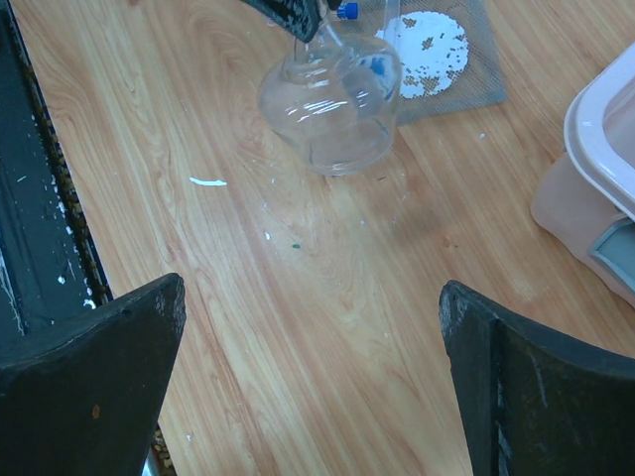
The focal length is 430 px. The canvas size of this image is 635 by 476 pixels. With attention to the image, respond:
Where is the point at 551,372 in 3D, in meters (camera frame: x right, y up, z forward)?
(0.041, -0.024, 0.073)

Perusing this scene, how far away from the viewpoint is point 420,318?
0.32 m

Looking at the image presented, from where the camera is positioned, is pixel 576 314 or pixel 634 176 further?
pixel 576 314

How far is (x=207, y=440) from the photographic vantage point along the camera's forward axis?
320mm

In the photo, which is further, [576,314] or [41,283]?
[41,283]

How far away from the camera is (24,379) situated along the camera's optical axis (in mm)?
72

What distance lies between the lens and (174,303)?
13.9 cm

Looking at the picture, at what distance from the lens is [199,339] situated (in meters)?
0.34

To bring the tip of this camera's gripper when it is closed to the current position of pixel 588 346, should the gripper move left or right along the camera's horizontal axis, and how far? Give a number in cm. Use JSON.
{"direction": "right", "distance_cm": 5.9}

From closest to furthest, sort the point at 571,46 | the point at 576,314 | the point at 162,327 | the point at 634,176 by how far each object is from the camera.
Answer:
the point at 162,327 → the point at 634,176 → the point at 576,314 → the point at 571,46

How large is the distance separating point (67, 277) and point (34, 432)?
1.083 feet

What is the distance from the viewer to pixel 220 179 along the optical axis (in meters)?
0.36

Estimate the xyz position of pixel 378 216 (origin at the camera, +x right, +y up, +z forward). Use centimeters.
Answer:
(4.9, 1.7, 33.7)

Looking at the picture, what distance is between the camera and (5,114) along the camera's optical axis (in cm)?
40.1

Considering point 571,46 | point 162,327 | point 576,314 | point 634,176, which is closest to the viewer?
point 162,327

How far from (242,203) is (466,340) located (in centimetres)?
26.4

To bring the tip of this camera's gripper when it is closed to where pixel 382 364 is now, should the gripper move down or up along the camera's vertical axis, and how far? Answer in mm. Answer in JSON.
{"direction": "down", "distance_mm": 77}

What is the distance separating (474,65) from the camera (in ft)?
1.13

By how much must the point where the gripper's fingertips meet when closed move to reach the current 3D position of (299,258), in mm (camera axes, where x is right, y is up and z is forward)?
(-12, 1, 189)

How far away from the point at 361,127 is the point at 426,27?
0.21 meters

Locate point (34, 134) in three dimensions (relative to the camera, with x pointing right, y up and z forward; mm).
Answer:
(-260, 95, 394)

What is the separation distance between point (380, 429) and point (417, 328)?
0.254 ft

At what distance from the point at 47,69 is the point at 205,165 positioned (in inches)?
7.63

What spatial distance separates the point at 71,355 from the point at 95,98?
377 mm

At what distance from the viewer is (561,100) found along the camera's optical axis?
13.23 inches

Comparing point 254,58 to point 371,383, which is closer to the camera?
point 371,383

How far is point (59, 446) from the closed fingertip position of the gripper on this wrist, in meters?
0.09
